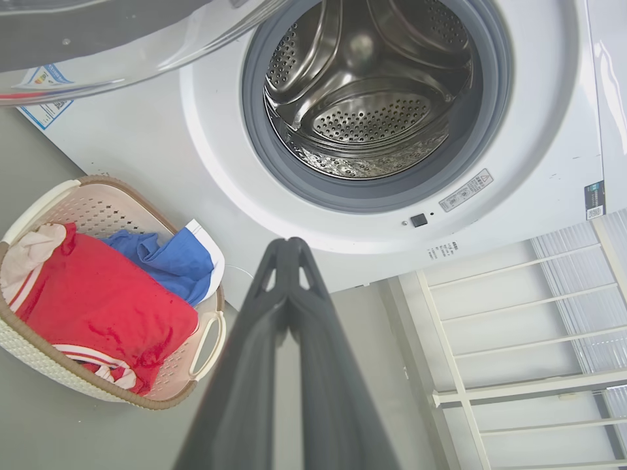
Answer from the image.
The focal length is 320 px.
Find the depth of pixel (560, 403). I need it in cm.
168.6

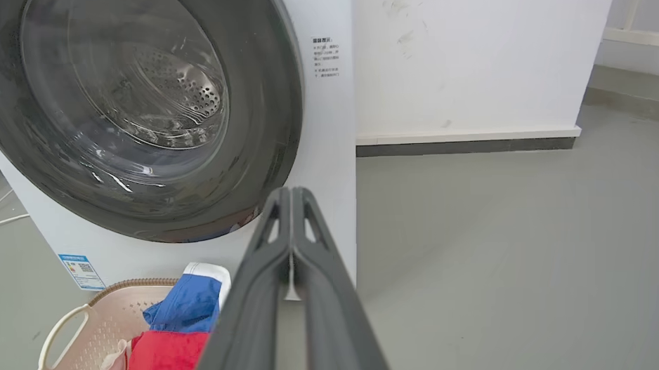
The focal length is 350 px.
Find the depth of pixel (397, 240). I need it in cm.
86.2

